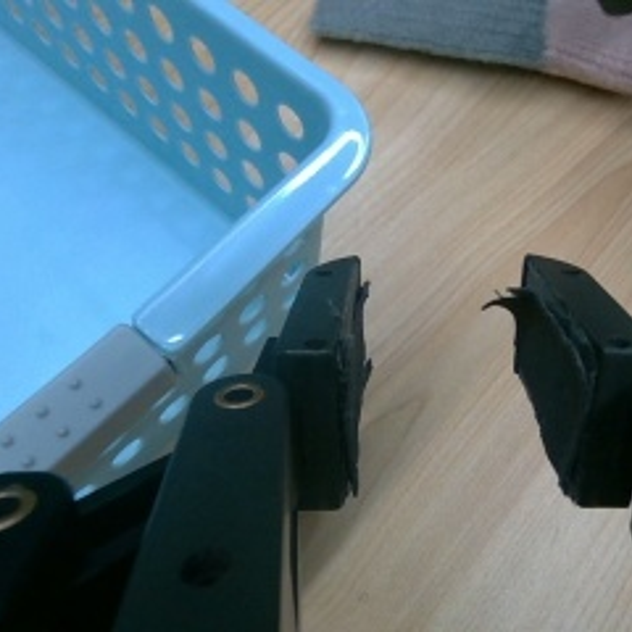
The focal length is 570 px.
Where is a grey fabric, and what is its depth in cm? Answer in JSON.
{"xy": [475, 30], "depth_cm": 24.7}
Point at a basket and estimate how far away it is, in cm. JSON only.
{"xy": [106, 151], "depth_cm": 20.4}
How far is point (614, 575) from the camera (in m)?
0.168
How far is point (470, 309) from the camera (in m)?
0.199
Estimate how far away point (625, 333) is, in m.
0.082
